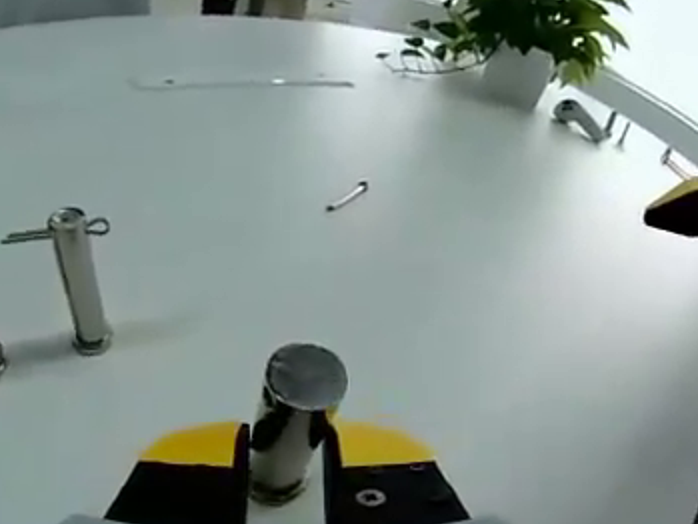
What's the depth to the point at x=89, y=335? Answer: 14.5 cm
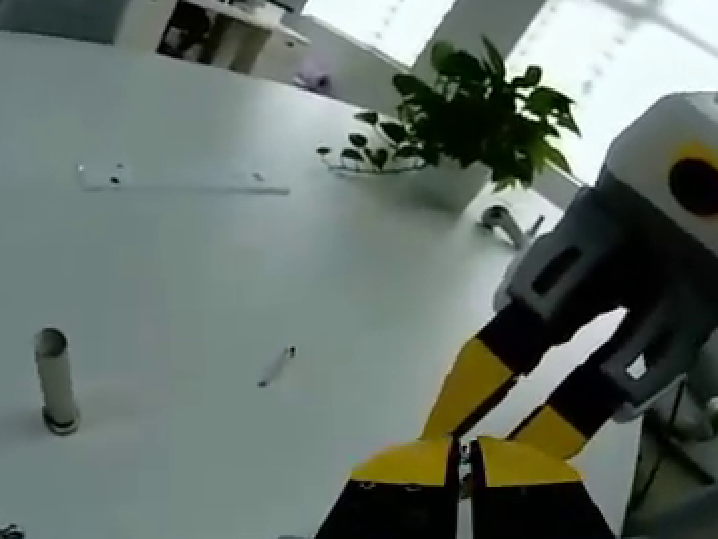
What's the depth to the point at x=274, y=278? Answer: 41.7 cm
